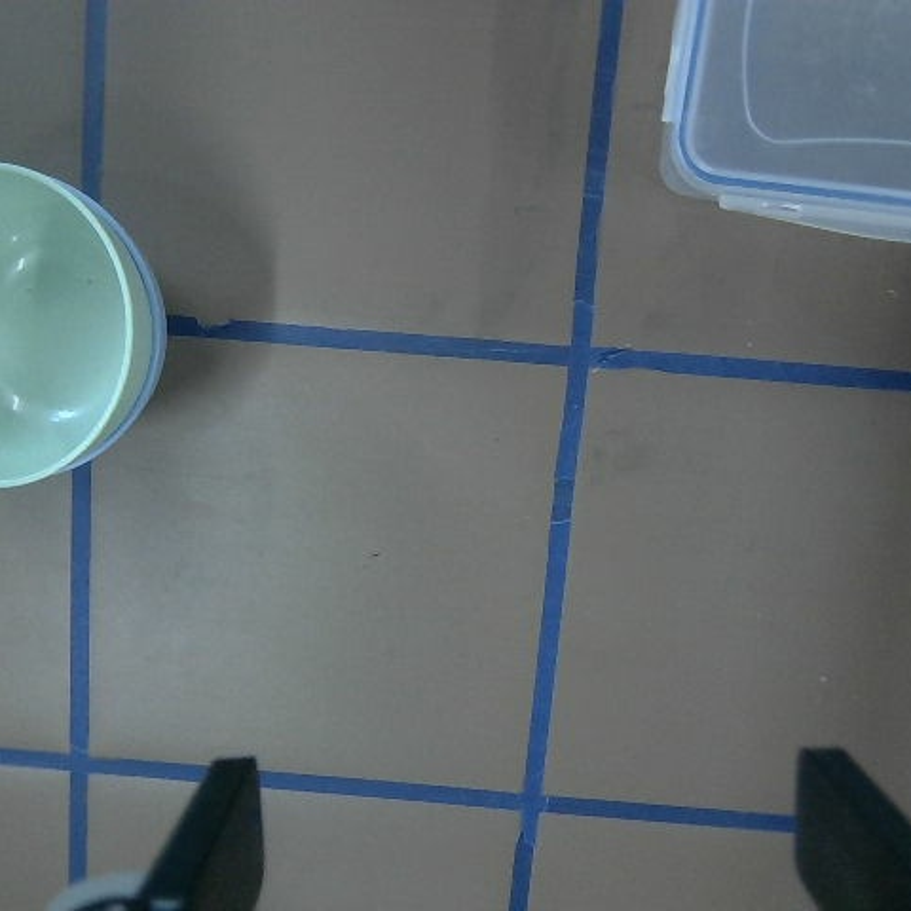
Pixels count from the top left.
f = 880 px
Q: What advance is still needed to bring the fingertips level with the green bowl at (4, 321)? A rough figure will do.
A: ~29 centimeters.
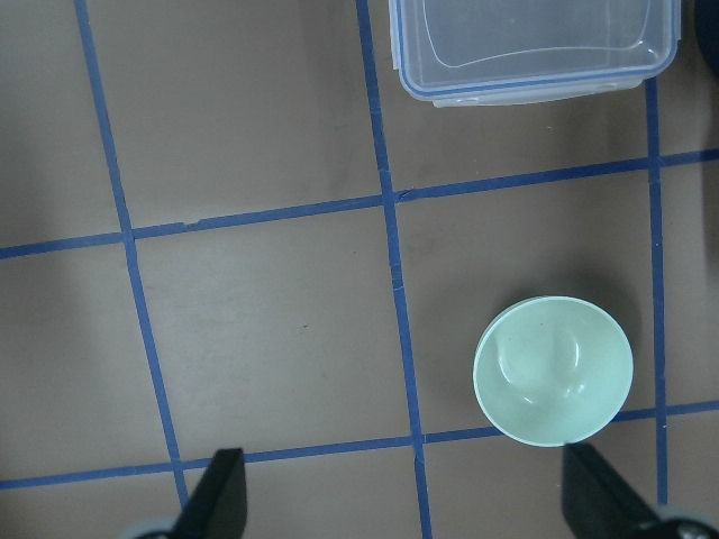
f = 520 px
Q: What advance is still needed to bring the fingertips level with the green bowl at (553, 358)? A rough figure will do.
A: ~33 centimeters.
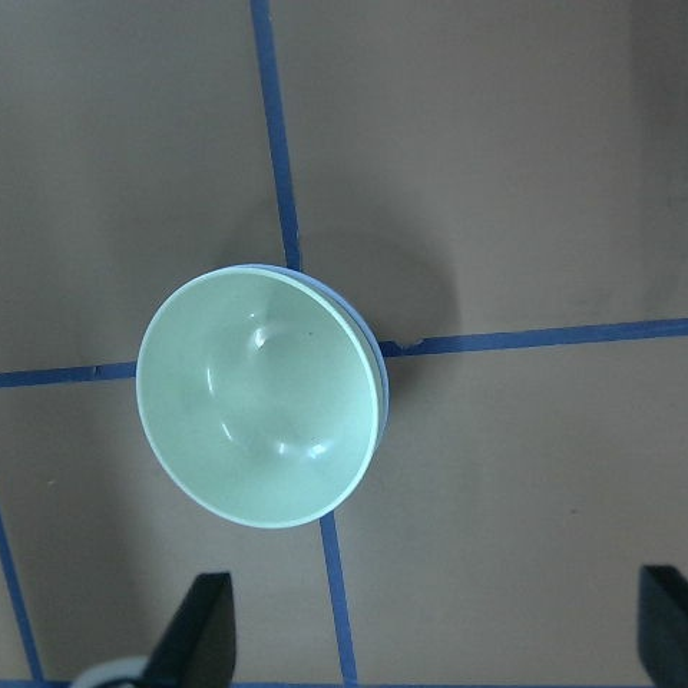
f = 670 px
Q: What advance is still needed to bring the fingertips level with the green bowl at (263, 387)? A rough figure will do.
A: ~24 centimeters.
